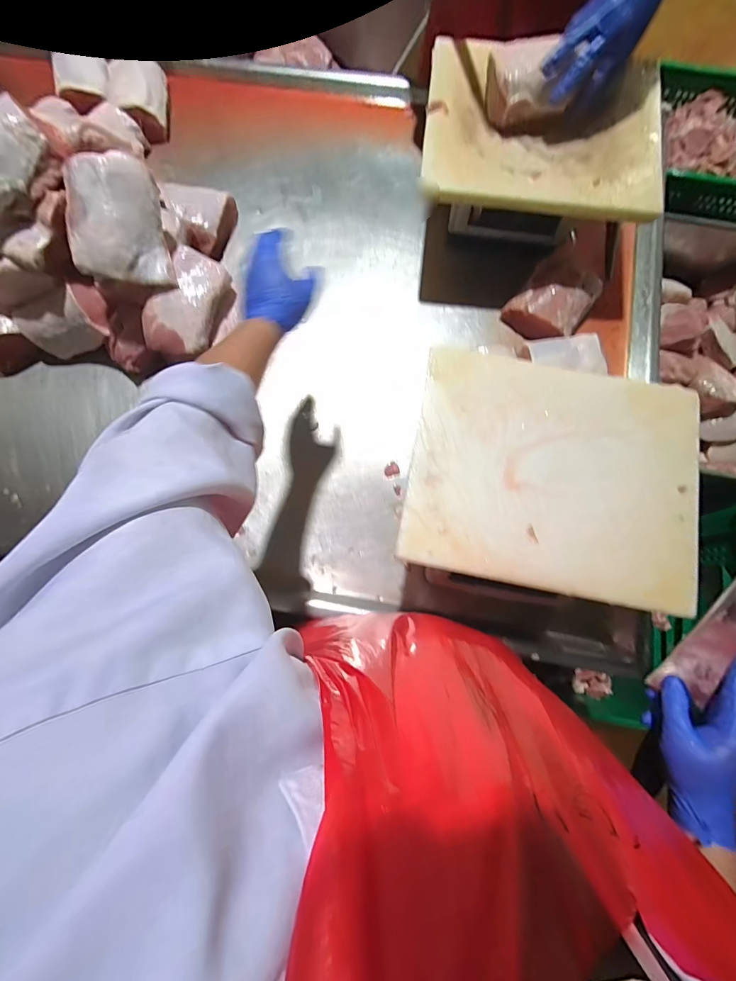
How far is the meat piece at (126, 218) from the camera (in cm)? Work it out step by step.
Edge pixels: (111, 150), (137, 285)
Physical span ≈ 21.1 cm
Span in the image = sqrt((137 - 111)^2 + (285 - 150)^2) = 137 px
Focal length ≈ 400 px
Depth = focal length * physical span / span in the image = 400 * 21.1 / 137 = 61.6 cm
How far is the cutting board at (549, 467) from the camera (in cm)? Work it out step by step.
Edge pixels: (412, 455), (698, 505)
Physical span ≈ 37.3 cm
Span in the image = sqrt((698 - 412)^2 + (505 - 455)^2) = 290 px
Depth = focal length * physical span / span in the image = 400 * 37.3 / 290 = 51.4 cm
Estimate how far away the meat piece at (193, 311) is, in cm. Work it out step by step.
Edge pixels: (219, 262), (164, 360)
Physical span ≈ 18.6 cm
Span in the image = sqrt((219 - 164)^2 + (360 - 262)^2) = 112 px
Depth = focal length * physical span / span in the image = 400 * 18.6 / 112 = 66.4 cm
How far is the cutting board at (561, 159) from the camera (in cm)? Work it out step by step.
Edge pixels: (424, 129), (661, 129)
Physical span ≈ 38.0 cm
Span in the image = 661 - 424 = 237 px
Depth = focal length * physical span / span in the image = 400 * 38.0 / 237 = 64.1 cm
